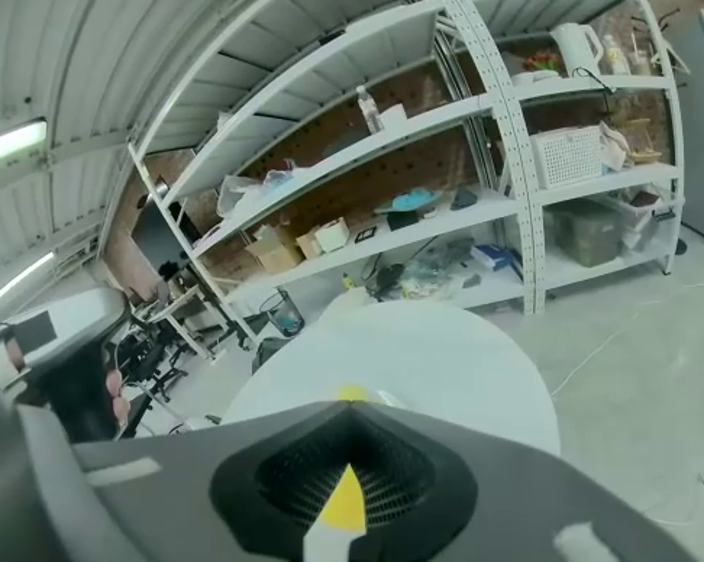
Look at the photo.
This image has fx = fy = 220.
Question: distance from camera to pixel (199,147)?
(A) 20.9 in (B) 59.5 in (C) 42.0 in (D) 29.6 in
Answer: (B)

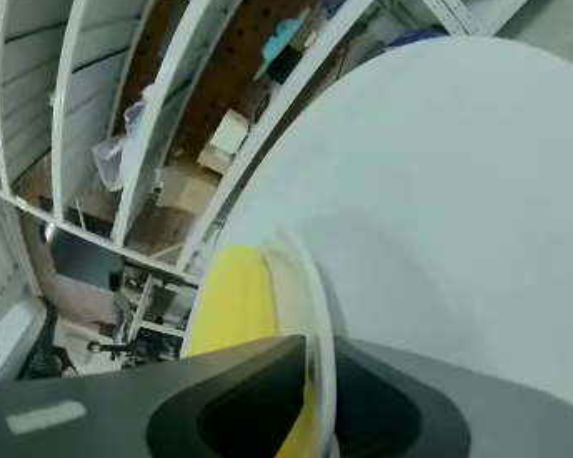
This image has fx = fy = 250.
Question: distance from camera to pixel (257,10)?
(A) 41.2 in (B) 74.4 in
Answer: (A)

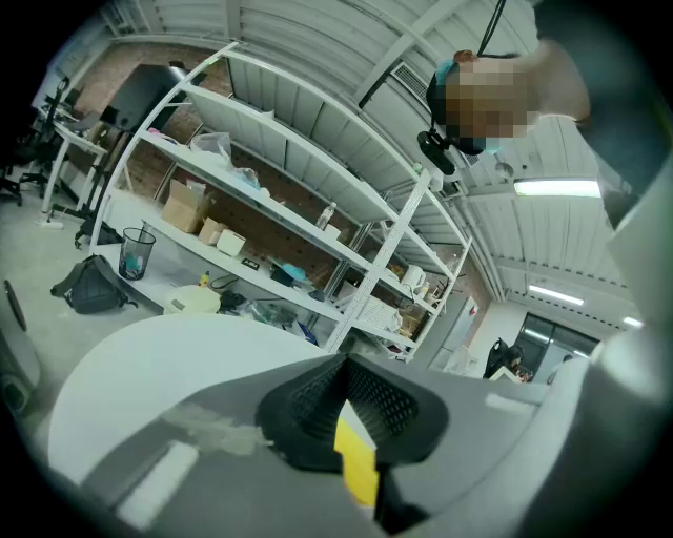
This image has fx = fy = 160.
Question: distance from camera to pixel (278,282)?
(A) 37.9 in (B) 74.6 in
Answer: (A)

